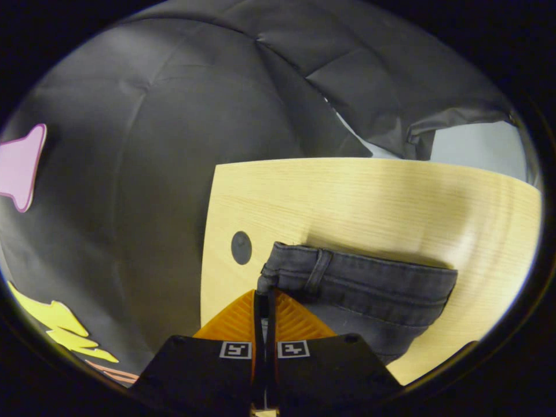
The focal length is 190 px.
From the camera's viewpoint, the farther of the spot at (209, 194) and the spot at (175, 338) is the spot at (209, 194).
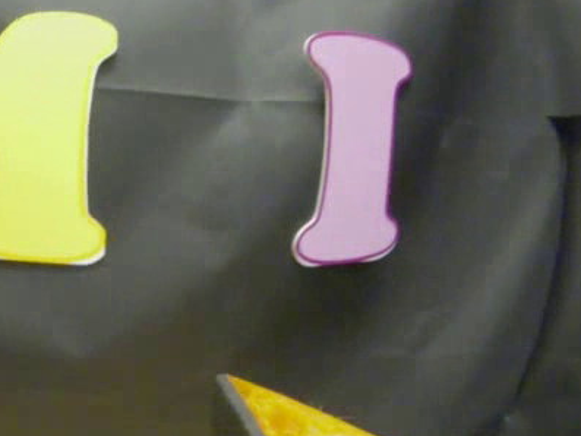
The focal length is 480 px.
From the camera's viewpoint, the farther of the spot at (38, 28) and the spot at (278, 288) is the spot at (278, 288).
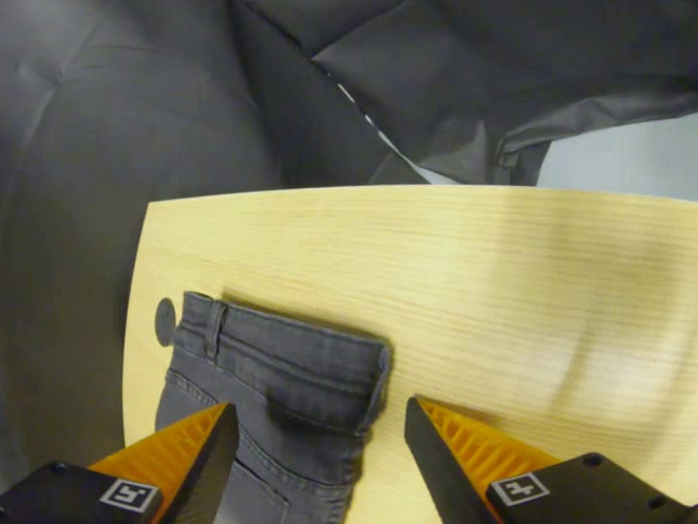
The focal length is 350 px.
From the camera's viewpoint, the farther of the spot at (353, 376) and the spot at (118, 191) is the spot at (118, 191).
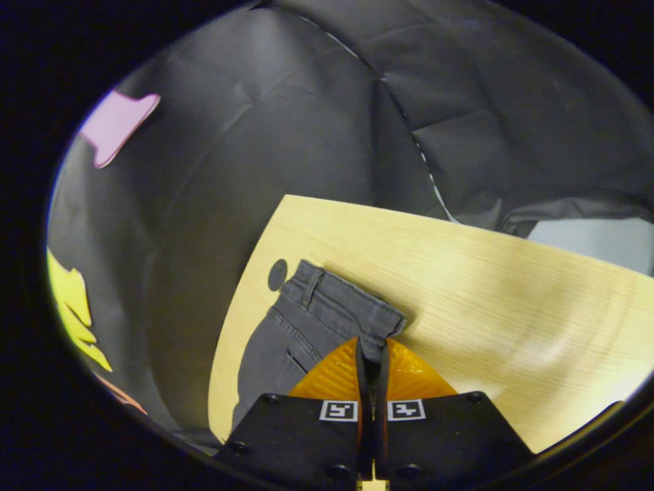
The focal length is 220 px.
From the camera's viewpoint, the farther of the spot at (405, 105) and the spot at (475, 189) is the spot at (475, 189).
